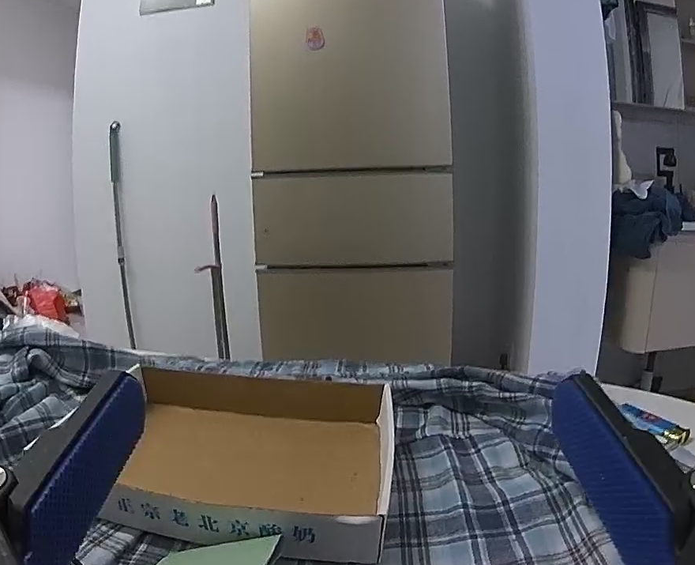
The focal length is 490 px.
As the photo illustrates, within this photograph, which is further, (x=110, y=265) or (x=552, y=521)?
(x=110, y=265)

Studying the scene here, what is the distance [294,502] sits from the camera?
310mm

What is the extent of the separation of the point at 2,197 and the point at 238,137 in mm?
2154

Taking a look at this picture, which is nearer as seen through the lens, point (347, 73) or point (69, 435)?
point (69, 435)

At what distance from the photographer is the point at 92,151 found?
1.741 metres

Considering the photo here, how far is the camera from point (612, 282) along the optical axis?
1379mm

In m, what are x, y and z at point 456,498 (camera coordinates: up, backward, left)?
(-0.150, -0.307, -0.074)

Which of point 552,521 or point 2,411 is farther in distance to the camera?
point 2,411

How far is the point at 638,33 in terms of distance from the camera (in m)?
1.475

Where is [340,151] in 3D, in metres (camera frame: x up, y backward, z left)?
(0.331, -1.201, 0.017)

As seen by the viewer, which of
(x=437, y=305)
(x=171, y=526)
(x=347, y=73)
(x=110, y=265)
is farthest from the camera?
(x=110, y=265)

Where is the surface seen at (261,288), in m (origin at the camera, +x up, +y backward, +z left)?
(-0.018, -1.291, 0.231)

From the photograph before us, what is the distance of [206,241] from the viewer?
1.782 m

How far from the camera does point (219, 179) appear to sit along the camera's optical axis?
1.733 metres

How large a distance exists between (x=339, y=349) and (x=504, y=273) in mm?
673

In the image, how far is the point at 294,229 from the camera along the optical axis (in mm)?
1251

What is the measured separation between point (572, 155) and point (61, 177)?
3475 millimetres

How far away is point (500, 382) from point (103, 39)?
1994 mm

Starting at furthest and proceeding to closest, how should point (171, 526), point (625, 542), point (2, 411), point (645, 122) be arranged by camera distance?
1. point (645, 122)
2. point (2, 411)
3. point (171, 526)
4. point (625, 542)

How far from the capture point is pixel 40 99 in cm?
287.6

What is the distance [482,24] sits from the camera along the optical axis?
1.567m

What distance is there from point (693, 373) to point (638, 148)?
1.047 meters

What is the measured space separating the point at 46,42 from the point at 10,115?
698 millimetres
